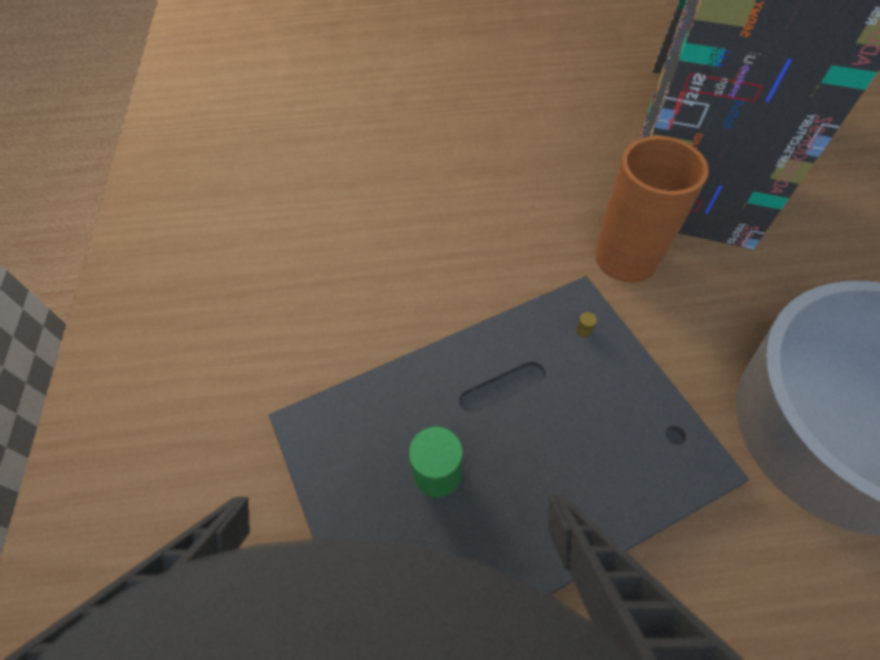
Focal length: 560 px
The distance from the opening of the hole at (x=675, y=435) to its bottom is 0.4cm.
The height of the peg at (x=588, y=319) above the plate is 1.0cm.
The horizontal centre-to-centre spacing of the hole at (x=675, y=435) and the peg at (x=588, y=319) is 5.8cm.
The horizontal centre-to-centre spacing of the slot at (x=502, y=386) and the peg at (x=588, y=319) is 4.7cm.
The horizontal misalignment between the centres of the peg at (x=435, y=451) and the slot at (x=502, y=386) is 4.6cm.
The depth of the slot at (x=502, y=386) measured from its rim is 0.4cm.
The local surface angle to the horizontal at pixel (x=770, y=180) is 90 degrees.
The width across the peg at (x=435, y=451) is 1.8cm.
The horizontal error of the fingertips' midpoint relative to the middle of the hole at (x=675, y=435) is 11.3cm.
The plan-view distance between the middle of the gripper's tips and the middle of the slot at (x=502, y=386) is 7.6cm.
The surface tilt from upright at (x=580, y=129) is 90 degrees.
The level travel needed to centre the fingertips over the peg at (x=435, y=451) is 3.1cm.
